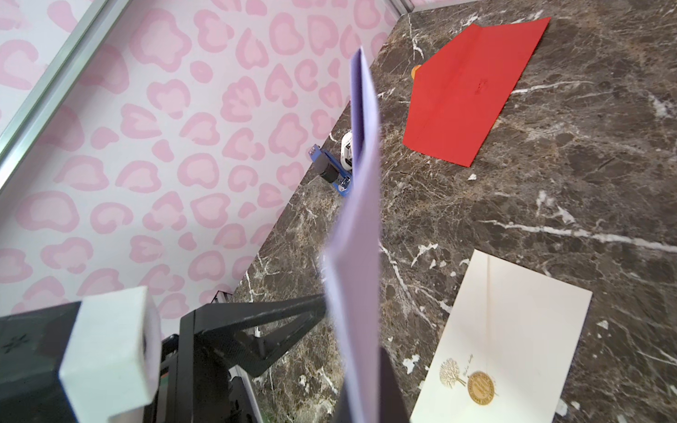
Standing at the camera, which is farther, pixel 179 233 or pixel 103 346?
pixel 179 233

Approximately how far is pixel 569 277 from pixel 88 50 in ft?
2.136

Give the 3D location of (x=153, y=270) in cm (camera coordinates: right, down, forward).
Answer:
(-35.7, 10.4, 65.1)

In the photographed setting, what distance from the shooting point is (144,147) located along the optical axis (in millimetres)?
569

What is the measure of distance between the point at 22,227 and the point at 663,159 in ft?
2.722

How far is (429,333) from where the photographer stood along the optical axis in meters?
0.341

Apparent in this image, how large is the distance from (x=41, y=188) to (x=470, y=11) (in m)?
0.746

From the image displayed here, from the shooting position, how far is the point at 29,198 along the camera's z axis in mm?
524

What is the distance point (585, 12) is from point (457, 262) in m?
0.330

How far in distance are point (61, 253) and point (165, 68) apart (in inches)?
13.31

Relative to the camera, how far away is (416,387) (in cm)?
32.9

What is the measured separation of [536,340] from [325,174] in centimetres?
35.1

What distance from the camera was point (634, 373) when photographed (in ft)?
0.705

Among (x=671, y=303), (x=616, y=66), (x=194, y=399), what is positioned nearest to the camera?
(x=194, y=399)

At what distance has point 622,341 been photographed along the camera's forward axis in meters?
0.225

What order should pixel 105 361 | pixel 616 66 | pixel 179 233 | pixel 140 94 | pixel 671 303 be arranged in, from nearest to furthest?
1. pixel 105 361
2. pixel 671 303
3. pixel 616 66
4. pixel 140 94
5. pixel 179 233

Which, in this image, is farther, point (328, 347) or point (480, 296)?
point (328, 347)

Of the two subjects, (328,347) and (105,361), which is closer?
(105,361)

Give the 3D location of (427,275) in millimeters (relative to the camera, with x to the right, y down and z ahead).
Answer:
(109, 71, 367)

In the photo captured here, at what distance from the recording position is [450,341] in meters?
0.319

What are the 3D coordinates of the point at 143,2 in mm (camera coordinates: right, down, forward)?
(-303, -307, 494)

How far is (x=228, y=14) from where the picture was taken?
21.64 inches

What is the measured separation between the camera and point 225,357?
0.653 feet
